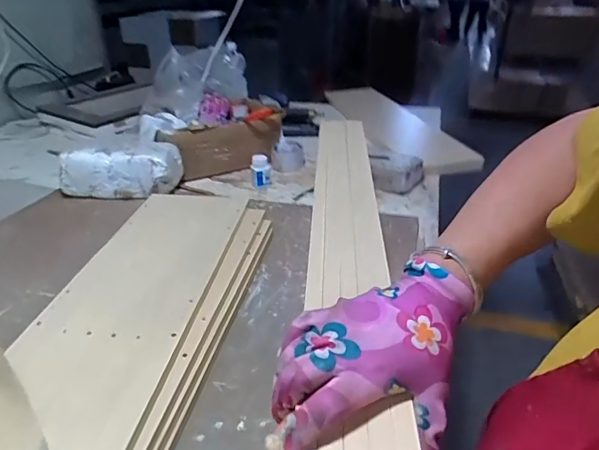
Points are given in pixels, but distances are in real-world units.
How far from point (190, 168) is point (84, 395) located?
736 mm

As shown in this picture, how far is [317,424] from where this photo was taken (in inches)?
10.26

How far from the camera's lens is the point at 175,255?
0.697 m

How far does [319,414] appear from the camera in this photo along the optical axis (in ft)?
0.863

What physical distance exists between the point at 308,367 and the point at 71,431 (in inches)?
11.43

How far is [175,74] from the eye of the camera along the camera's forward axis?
4.599ft

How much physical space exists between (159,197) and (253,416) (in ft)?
1.619

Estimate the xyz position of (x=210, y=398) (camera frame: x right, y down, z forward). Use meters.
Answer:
(-0.107, 0.208, 0.529)

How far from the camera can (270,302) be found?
68.7cm

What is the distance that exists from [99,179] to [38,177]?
0.274m

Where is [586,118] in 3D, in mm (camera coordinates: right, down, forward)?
(236, -88, 363)

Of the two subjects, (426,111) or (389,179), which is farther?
(426,111)

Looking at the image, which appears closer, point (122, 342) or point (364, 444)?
point (364, 444)

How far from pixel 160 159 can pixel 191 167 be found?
14.9cm

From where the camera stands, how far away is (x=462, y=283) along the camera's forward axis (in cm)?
32.3

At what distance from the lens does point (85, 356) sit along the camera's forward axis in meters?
0.512

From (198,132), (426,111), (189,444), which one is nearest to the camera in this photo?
(189,444)

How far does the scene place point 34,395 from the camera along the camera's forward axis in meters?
0.460

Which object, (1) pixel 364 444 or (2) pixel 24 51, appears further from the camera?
(2) pixel 24 51

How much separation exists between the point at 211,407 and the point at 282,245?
35.9cm

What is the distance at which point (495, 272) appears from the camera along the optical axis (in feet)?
1.132

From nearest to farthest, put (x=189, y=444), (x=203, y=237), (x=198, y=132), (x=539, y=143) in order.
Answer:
(x=539, y=143) → (x=189, y=444) → (x=203, y=237) → (x=198, y=132)

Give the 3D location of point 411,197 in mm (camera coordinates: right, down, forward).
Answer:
(255, -63, 1004)
